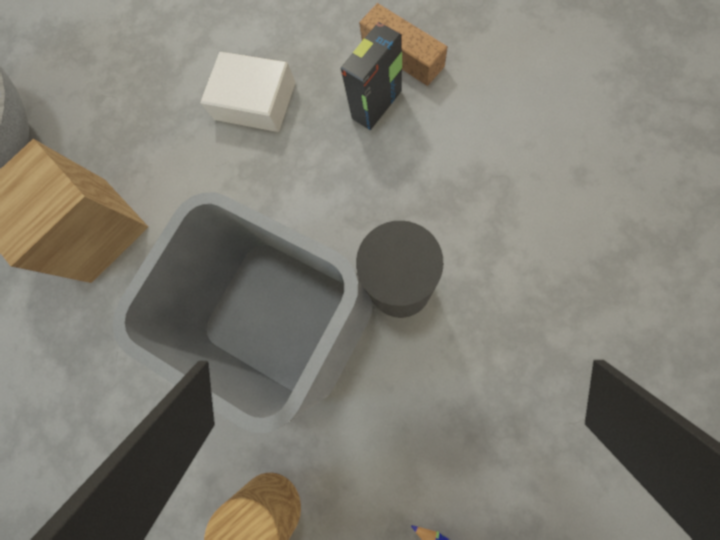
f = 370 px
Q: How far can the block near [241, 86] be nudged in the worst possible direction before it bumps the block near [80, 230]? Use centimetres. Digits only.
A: 9
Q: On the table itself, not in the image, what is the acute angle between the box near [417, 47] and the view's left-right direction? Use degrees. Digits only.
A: 41
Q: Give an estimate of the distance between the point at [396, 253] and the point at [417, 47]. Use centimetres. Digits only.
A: 17
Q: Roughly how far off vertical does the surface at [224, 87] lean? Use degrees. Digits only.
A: 90
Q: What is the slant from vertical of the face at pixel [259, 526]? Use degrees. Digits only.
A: 90
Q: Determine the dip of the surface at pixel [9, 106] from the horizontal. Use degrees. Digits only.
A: 76
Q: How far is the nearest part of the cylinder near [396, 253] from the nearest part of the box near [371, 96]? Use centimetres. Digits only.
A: 9
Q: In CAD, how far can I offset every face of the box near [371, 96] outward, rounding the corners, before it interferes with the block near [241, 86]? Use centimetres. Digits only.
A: 5
